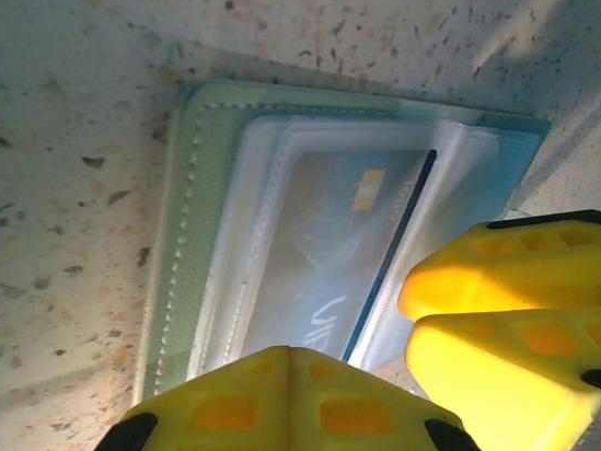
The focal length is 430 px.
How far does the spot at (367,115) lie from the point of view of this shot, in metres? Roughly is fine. I'd estimate 0.09 metres.
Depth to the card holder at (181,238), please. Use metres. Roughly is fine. 0.08 metres from the camera.
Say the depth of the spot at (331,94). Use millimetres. Estimated at 86 millimetres.
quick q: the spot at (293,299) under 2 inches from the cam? no
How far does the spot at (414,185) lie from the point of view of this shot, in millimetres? The camera is 121 millimetres from the spot at (414,185).
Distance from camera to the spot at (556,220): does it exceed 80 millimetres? yes
